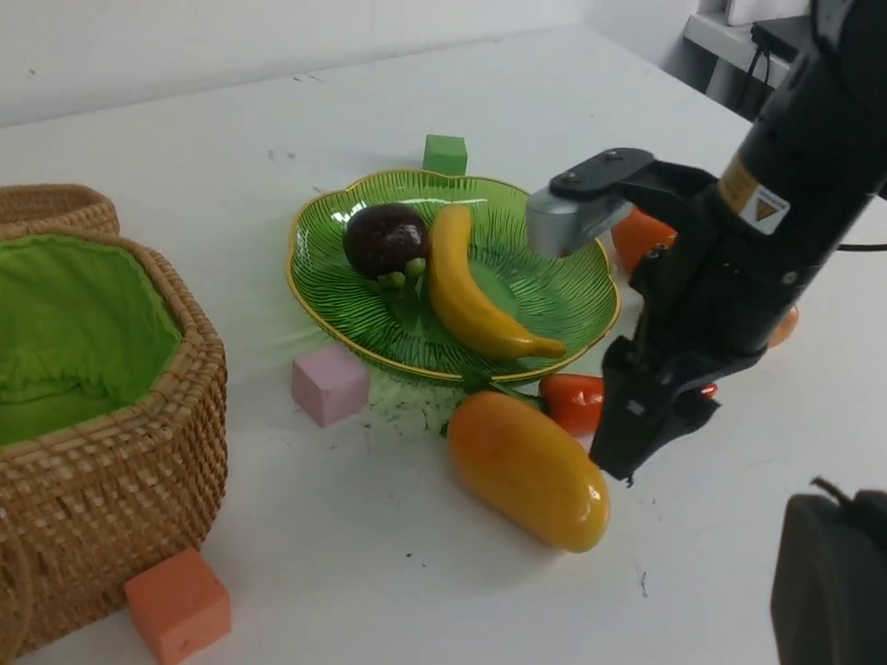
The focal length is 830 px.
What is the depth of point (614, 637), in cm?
46.1
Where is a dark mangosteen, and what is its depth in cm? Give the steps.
Position in the image: (384, 239)
Edge pixels: (344, 246), (430, 246)
Size in pixels = 430 - 344 = 86 px
Actual size ≈ 6.1 cm
Distance from the camera = focal length × actual size / size in pixels = 830 × 6.1 / 86 = 58.9 cm
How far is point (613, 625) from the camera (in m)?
0.467
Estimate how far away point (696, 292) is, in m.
0.355
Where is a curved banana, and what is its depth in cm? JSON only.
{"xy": [463, 286], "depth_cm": 57.7}
